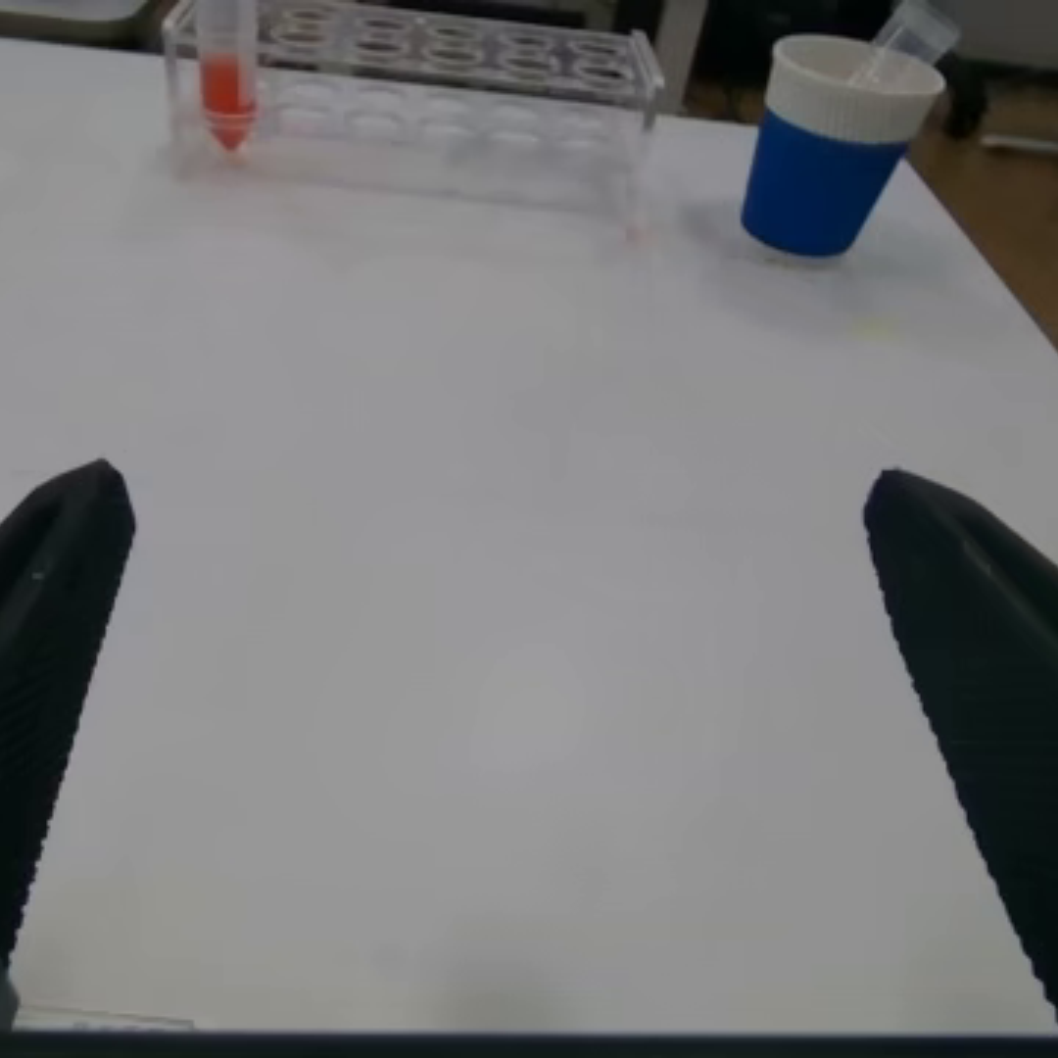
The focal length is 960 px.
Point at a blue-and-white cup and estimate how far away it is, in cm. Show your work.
Pixel: (836, 127)
Endpoints: (760, 134), (898, 161)
Size in the image = sqrt((898 - 760)**2 + (161 - 134)**2) = 141 px
True size ~ 6.4 cm
Distance from the camera = focal length * true size / size in the image = 960 * 6.4 / 141 = 43.6 cm
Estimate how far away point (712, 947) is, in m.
0.23
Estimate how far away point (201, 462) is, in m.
0.34
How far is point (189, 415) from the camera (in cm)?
35.8
